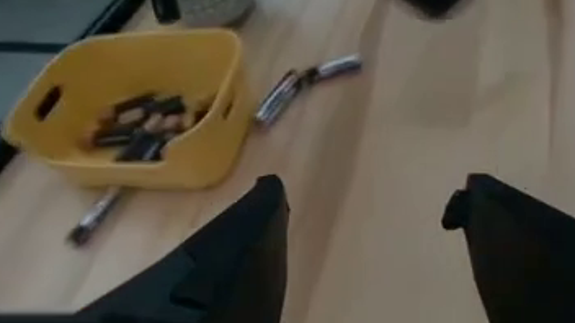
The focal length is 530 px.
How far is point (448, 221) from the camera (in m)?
0.28
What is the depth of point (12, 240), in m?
0.35
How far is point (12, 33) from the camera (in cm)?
238.6
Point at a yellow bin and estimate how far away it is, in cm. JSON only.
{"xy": [169, 62], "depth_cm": 38.8}
